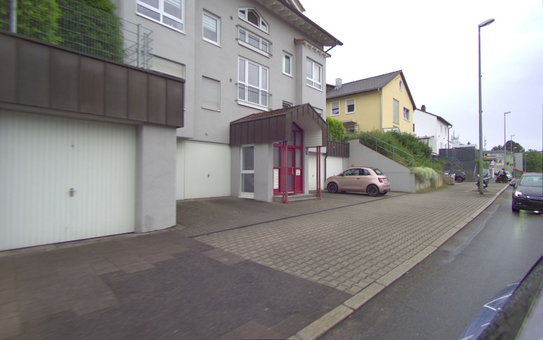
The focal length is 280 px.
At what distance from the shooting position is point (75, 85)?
514cm

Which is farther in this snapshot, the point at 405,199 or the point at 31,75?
the point at 405,199

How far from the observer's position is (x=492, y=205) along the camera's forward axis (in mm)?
12003

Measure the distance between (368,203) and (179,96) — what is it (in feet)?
27.7

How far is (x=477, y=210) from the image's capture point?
1001 centimetres

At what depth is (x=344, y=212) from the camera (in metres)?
9.23

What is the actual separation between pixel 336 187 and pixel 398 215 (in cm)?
734

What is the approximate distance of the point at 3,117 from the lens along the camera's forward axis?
4824mm

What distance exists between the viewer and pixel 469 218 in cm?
828

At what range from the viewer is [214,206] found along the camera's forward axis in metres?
9.59

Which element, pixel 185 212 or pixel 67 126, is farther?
pixel 185 212

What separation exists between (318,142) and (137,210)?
863 centimetres

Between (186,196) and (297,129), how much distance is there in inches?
234

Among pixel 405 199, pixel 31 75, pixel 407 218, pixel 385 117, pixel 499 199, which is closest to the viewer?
pixel 31 75

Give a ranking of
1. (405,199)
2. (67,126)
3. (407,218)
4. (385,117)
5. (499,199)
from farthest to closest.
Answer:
(385,117) → (499,199) → (405,199) → (407,218) → (67,126)

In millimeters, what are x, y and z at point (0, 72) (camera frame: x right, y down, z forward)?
(-4180, -1420, 4394)

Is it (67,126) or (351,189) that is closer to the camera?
(67,126)

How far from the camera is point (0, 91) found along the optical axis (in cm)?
440

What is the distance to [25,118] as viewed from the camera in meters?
5.03

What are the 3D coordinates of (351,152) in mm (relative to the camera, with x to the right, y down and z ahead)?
(6332, -1054, 21171)

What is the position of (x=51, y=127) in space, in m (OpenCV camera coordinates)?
(-4.10, -0.71, 5.31)

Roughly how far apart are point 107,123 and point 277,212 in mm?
5195

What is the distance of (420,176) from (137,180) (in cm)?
1720
